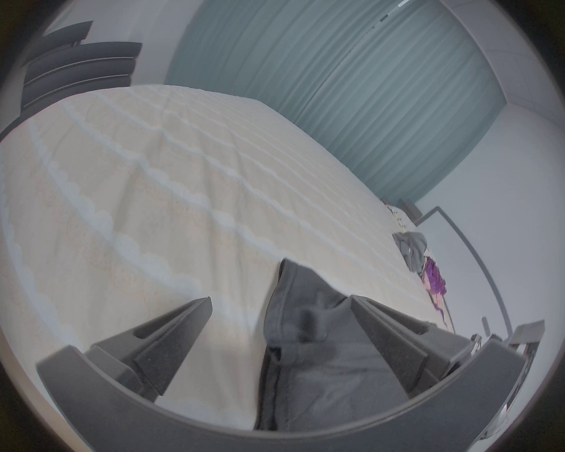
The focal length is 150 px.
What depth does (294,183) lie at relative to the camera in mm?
307

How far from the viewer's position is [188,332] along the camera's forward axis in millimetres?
63

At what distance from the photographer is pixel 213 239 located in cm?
13.2

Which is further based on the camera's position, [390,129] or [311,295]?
[390,129]

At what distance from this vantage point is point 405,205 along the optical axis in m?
1.560

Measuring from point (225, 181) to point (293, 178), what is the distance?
0.564 feet

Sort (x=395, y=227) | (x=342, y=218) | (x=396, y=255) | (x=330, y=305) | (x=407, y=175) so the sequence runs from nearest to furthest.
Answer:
(x=330, y=305), (x=342, y=218), (x=396, y=255), (x=395, y=227), (x=407, y=175)

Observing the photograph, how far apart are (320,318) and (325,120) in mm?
1611

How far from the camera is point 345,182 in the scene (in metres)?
0.680

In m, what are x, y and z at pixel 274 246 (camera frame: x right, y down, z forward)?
(-0.008, 0.023, 0.173)

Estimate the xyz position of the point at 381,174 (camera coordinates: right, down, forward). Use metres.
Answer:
(1.113, -0.578, 1.475)

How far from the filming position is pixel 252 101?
31.72 inches

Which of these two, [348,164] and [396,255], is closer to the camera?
[396,255]

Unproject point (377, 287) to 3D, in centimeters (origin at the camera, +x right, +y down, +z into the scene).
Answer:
(18.9, 12.1, 26.0)

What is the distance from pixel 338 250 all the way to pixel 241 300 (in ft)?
0.619

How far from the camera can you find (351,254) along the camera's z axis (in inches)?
10.71

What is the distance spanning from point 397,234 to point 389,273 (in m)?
0.416

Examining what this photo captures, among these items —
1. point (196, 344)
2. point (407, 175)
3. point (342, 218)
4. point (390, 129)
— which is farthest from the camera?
point (407, 175)

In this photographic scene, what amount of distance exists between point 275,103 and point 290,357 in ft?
5.593

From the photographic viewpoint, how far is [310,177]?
39.1 cm

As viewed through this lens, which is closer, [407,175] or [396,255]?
[396,255]

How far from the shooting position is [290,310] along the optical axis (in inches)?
5.13

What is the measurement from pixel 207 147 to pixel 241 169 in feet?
0.216
